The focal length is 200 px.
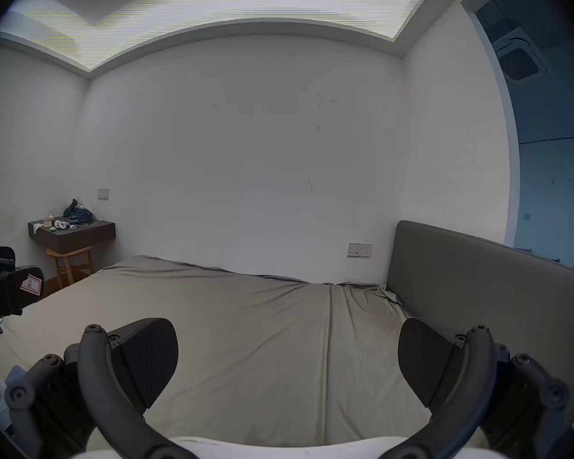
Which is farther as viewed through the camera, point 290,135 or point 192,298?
point 290,135

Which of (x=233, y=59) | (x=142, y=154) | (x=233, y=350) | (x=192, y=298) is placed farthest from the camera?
(x=142, y=154)

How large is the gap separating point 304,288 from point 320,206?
0.540 metres

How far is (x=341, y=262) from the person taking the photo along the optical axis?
1.333 m

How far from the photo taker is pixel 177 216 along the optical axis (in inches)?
51.03

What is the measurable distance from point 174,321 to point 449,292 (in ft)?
3.994

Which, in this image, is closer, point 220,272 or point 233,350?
point 233,350

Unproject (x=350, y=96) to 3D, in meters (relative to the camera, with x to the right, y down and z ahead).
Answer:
(0.443, -0.929, 1.140)

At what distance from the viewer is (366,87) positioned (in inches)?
44.16

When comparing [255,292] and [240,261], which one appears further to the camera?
[240,261]

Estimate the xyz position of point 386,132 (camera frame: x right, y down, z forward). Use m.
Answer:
(0.696, -0.684, 1.177)

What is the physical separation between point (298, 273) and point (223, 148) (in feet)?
3.270

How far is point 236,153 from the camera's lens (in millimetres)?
1222

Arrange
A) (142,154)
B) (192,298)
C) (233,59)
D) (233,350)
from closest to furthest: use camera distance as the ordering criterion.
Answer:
(233,350)
(192,298)
(233,59)
(142,154)

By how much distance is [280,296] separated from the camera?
3.588 ft

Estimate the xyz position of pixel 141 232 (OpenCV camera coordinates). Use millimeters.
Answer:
(-1172, 26, 1321)

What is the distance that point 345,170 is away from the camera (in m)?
1.230

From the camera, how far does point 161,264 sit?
49.79 inches

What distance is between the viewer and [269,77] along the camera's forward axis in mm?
1125

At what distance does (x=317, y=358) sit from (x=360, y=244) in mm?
870

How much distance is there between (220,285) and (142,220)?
2.836ft

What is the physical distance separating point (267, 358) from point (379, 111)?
1.581 meters

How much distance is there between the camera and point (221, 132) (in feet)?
3.926
